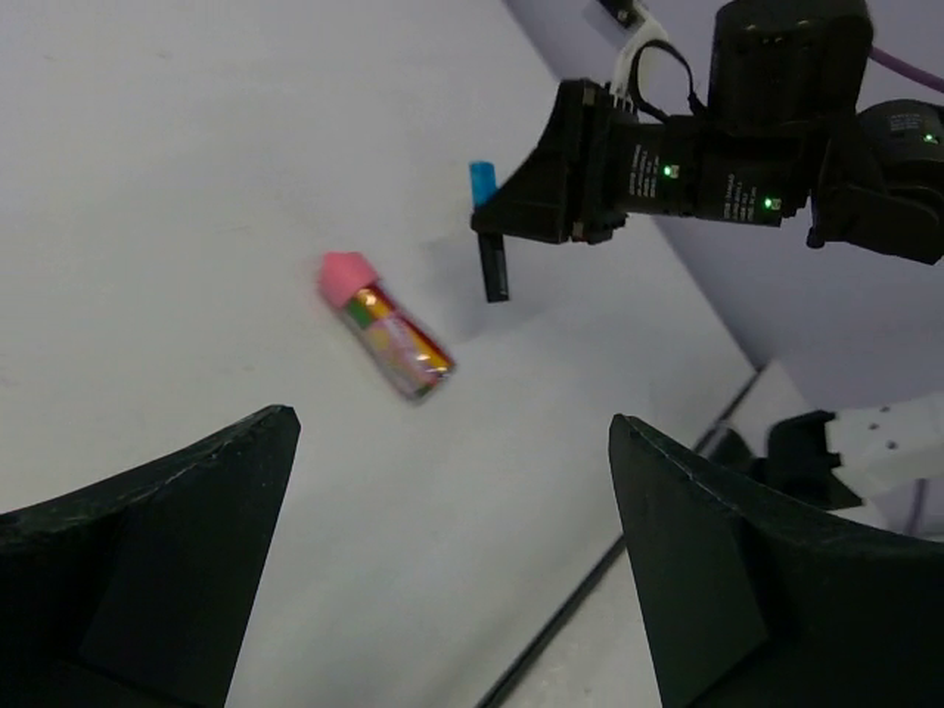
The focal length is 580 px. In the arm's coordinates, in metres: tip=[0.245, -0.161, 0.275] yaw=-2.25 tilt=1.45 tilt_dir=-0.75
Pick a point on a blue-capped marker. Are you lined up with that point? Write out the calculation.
Blue-capped marker: at (480, 170)
Going straight down, the gripper lands at: (229, 581)
Gap right in the image ≈ 0.093 m
Gap up in the image ≈ 0.284 m
Image right, in the arm's axes = (cos(yaw), sin(yaw)) = (cos(-2.25), sin(-2.25)) = (-0.628, -0.778)
Image up, in the arm's axes = (-sin(yaw), cos(yaw)) = (0.778, -0.628)
Move = gap right × image right + gap up × image up = 0.093 × (-0.628, -0.778) + 0.284 × (0.778, -0.628) = (0.163, -0.251) m
Target = tip + move = (0.245, -0.161) + (0.163, -0.251) = (0.408, -0.412) m
Distance to move = √(0.163² + (-0.251)²) = 0.299 m
Lined up (within 0.02 m)? 0.299 ≥ 0.02, so no
